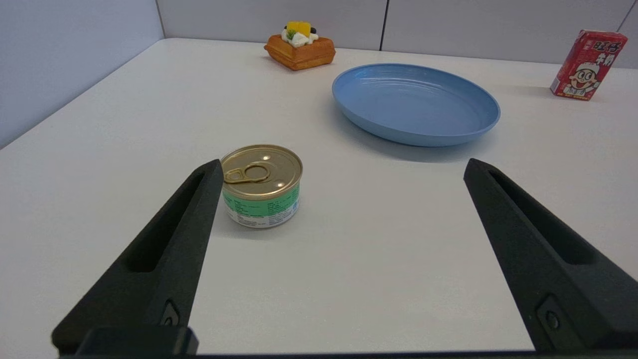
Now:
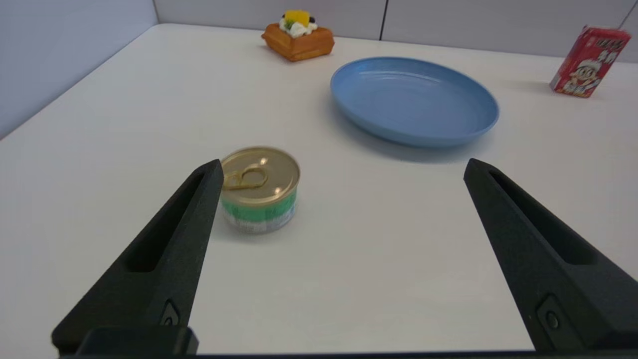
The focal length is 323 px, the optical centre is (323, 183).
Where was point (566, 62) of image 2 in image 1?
[565, 66]
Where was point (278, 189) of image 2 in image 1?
[281, 184]
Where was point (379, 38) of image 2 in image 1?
[379, 48]
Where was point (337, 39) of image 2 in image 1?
[337, 49]
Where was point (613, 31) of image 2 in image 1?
[610, 33]
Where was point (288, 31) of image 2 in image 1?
[290, 41]
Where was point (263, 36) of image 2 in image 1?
[265, 47]
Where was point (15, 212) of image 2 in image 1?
[18, 210]
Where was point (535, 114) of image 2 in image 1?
[536, 116]
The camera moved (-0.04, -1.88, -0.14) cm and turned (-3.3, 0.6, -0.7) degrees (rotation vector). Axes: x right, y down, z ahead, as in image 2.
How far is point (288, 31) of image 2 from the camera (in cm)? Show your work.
Same point in image 1: (290, 41)
Lens distortion: small
With the camera's turn undone = (290, 41) rotated by (3.3, -0.6, 0.7) degrees = (288, 18)
Shift in y = 18 - 31 = -13 px
Pixels from centre = 18 - 183 = -165 px
Depth = (focal length * move down - pixels from centre * move ahead) / shift = (323 * (-1.88) - (-165) * (-0.14)) / (-13) = (-607.24 - 23.1) / (-13) = -630.34 / (-13) = 48.5 cm
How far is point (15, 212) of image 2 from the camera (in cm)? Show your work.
Same point in image 1: (18, 210)
Lens distortion: small
With the camera's turn undone = (18, 210) rotated by (3.3, -0.6, 0.7) degrees = (12, 188)
Shift in y = 188 - 212 = -24 px
Pixels from centre = 188 - 183 = 5 px
Depth = (focal length * move down - pixels from centre * move ahead) / shift = (323 * (-1.88) - 5 * (-0.14)) / (-24) = (-607.24 - (-0.7)) / (-24) = -606.54 / (-24) = 25.3 cm
